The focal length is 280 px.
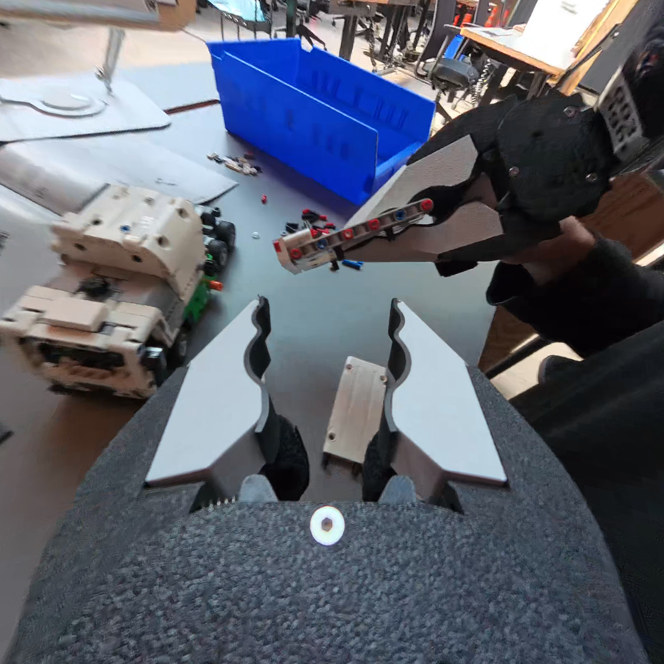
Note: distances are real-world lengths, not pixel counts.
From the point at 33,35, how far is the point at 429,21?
15.285 feet

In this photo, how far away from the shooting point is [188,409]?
0.076m

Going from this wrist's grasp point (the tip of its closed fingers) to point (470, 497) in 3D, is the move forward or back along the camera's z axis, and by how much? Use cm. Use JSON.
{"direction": "back", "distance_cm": 9.5}

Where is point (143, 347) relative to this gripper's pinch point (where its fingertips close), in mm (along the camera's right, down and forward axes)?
(-111, 24, 11)

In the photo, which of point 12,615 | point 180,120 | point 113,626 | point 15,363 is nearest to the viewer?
point 113,626

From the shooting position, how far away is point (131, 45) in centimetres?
240.3

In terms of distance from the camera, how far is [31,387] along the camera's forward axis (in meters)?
0.200

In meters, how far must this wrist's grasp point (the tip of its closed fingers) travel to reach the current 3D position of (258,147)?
0.431

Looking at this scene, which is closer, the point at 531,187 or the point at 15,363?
the point at 531,187

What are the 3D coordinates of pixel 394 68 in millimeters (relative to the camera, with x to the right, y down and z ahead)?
(863, -3644, 3849)

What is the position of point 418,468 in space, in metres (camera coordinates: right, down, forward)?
(0.021, 0.033, 0.067)

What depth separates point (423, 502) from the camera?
6.9 cm

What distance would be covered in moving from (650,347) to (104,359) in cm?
38.1

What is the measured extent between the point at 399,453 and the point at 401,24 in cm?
527.6

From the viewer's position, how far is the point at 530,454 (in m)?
0.066

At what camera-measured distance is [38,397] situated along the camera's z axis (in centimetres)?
19.8

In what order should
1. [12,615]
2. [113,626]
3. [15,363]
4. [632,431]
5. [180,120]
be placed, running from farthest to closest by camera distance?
[180,120] → [15,363] → [632,431] → [12,615] → [113,626]

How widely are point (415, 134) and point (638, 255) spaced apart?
0.531 meters

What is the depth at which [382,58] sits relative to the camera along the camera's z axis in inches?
151.96

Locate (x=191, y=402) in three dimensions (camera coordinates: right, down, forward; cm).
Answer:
(-4.0, 2.0, 7.9)

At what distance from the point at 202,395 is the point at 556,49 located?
4.099m

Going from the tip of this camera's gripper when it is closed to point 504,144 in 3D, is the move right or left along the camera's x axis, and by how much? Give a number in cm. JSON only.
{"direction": "right", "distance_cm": 10.2}

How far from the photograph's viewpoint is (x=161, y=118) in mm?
434

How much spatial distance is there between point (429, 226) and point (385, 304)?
0.147 m

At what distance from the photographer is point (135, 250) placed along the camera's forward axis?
0.556ft

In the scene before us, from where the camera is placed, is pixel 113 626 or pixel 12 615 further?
pixel 12 615
